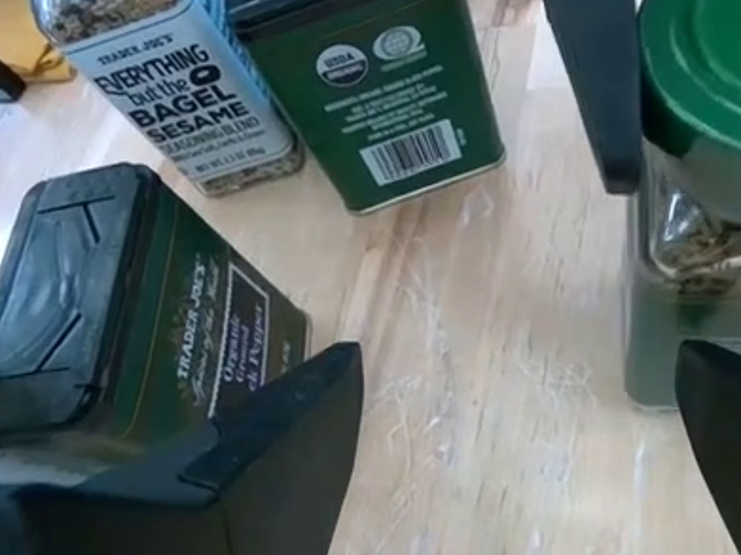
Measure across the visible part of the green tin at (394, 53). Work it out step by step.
Actual size ≈ 5.5 cm
Edges: (269, 84), (472, 34)
Apparent size = sqrt((472 - 269)^2 + (84 - 34)^2) = 209 px
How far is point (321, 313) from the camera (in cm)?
19.8
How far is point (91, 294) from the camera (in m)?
0.11
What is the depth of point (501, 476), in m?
0.16
